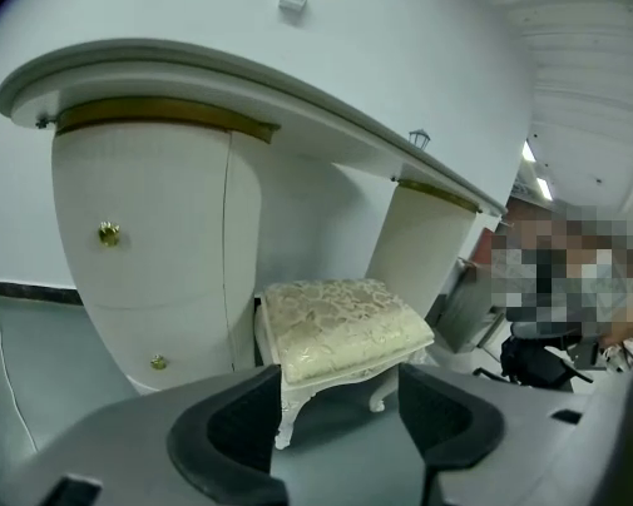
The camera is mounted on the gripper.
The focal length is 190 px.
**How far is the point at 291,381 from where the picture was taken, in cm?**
24.7 centimeters

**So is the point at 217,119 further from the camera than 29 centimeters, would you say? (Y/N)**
N

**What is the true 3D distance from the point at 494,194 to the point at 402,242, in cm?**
141.1 centimeters

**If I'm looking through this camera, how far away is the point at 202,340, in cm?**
30.6 centimeters

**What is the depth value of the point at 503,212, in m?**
0.391 meters

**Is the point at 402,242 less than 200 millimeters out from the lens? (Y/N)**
N

